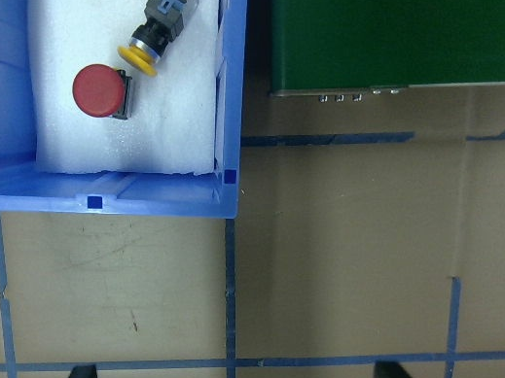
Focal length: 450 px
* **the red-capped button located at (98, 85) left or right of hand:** left
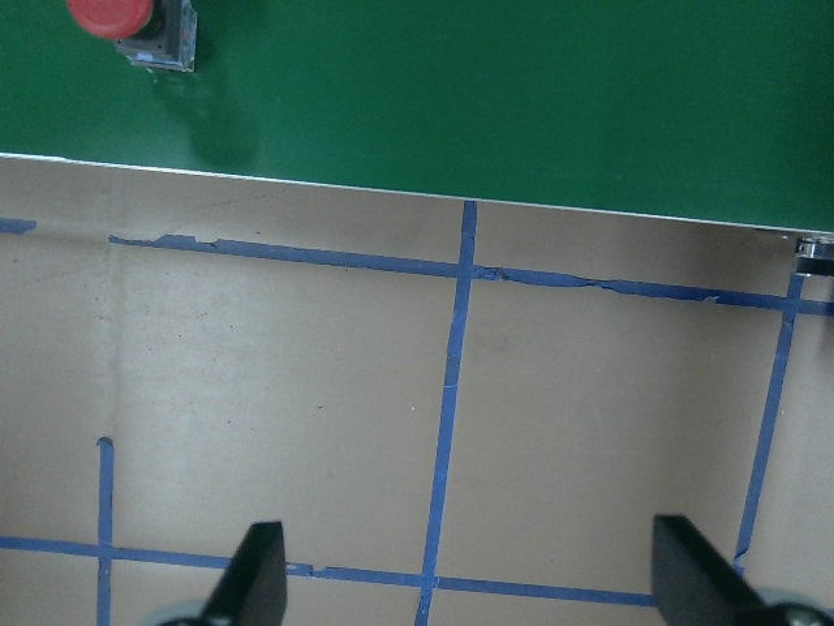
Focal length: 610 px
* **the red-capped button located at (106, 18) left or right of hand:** left
